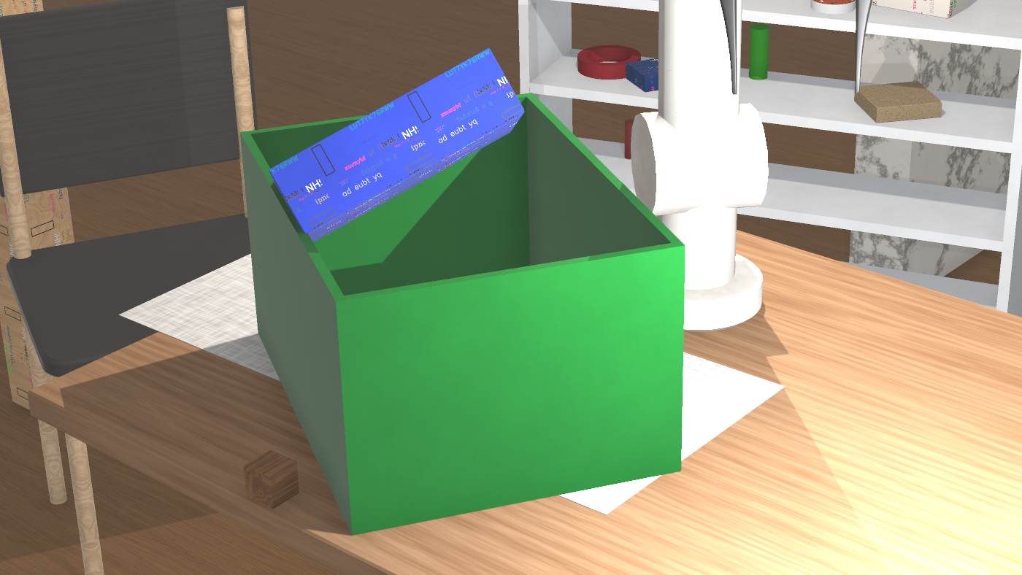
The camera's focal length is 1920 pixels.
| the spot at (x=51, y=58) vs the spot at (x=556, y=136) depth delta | 1.1 m |
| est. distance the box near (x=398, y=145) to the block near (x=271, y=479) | 0.3 m |
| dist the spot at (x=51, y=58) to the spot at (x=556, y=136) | 1.3 m |
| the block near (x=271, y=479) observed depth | 1.7 m |
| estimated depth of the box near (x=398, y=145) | 1.7 m |
